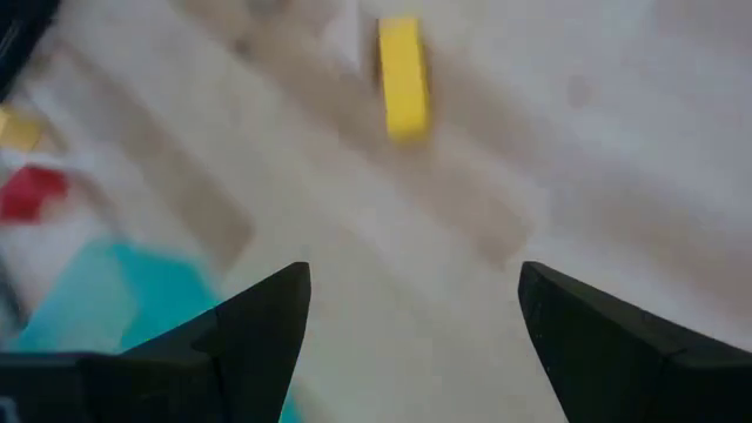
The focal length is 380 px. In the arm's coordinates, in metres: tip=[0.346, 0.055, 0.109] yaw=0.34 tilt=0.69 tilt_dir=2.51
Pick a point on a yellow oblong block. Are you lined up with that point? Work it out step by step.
Yellow oblong block: at (403, 78)
Spot straight below the gripper: (488, 285)
Error right in the image ≈ -0.040 m
Error up in the image ≈ 0.126 m
Image right, in the arm's axes = (cos(yaw), sin(yaw)) = (cos(0.34), sin(0.34)) = (0.943, 0.333)
Image up, in the arm's axes = (-sin(yaw), cos(yaw)) = (-0.333, 0.943)
Move = error right · image right + error up · image up = -0.040 · (0.943, 0.333) + 0.126 · (-0.333, 0.943) = (-0.080, 0.105) m
Target = tip + move = (0.346, 0.055) + (-0.080, 0.105) = (0.266, 0.160) m
Distance to move = √((-0.080)² + 0.105²) = 0.132 m
Lined up (within 0.02 m)? 0.132 ≥ 0.02, so no
